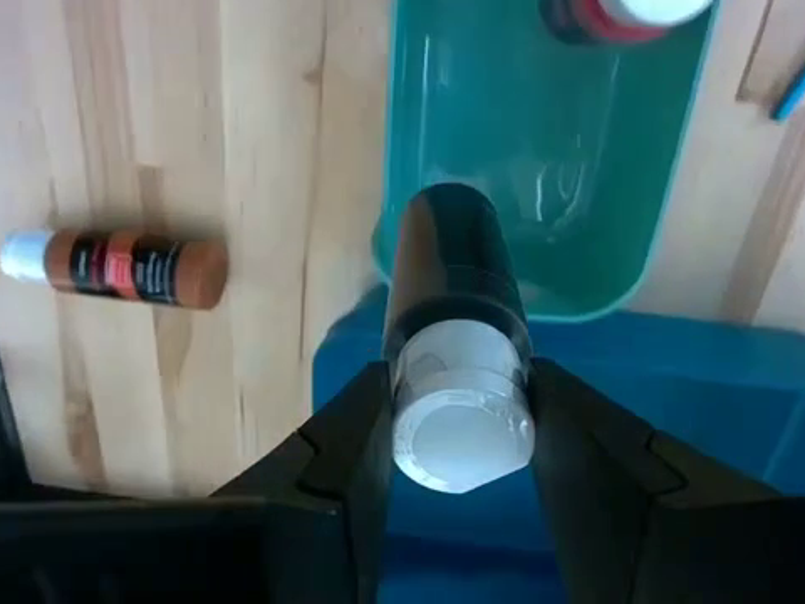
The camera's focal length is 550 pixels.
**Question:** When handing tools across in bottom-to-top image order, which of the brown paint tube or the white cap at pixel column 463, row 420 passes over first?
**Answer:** The white cap

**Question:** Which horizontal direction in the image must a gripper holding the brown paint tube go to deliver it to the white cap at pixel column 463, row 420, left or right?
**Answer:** Right

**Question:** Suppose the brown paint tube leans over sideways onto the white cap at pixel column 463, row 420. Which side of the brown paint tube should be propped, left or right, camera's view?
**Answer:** Right

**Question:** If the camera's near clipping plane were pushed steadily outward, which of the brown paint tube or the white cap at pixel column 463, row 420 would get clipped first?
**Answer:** The white cap

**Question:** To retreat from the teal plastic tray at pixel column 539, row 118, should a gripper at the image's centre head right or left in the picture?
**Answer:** Left

